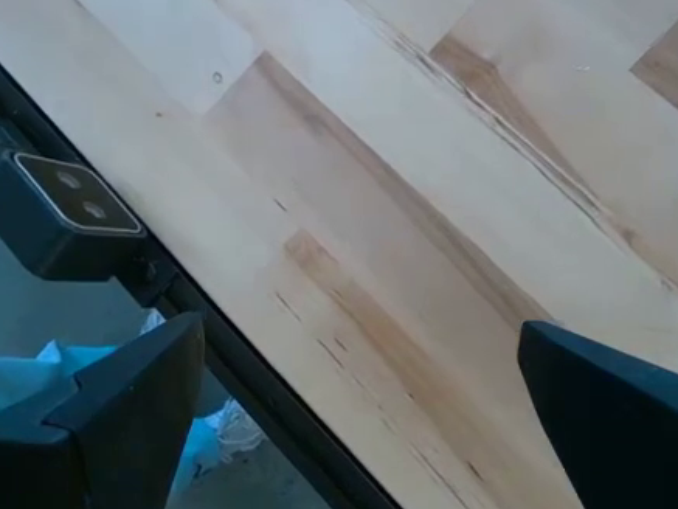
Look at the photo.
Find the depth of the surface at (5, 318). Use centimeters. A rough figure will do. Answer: 125 cm.
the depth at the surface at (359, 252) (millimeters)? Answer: 212 mm.
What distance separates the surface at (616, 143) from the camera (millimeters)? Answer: 195 mm.
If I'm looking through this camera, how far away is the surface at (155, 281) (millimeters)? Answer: 225 mm.
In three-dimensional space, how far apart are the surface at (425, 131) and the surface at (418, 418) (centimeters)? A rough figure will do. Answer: 12 cm.
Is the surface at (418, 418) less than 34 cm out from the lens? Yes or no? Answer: Yes.
